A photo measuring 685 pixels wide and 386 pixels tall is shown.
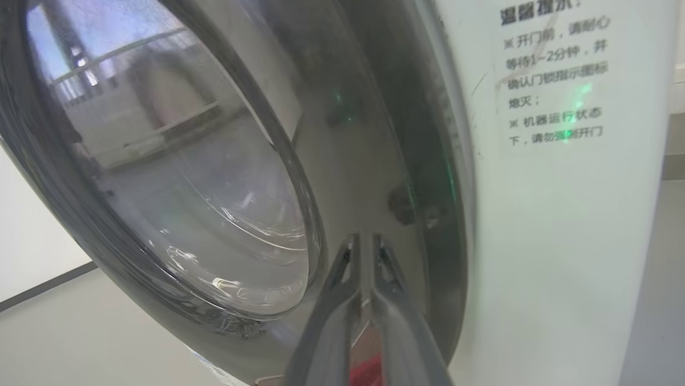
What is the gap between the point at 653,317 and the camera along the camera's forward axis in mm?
427

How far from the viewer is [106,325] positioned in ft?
2.890

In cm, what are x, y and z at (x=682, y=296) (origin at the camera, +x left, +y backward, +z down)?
(-55.7, -43.7, 17.0)

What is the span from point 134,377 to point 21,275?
828mm

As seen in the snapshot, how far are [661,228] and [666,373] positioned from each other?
325mm

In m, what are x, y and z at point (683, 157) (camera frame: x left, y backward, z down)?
(-0.762, -0.601, -0.080)

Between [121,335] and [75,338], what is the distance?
177 millimetres

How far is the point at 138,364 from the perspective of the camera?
729mm

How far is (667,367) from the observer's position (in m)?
0.367

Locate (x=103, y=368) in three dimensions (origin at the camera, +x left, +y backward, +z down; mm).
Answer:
(592, -735, 434)

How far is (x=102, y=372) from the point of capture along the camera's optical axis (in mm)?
723

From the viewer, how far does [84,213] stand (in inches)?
12.76

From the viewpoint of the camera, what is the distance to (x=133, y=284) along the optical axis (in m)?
0.348

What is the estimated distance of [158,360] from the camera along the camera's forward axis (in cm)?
72.3

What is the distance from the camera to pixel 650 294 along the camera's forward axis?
45.3 cm
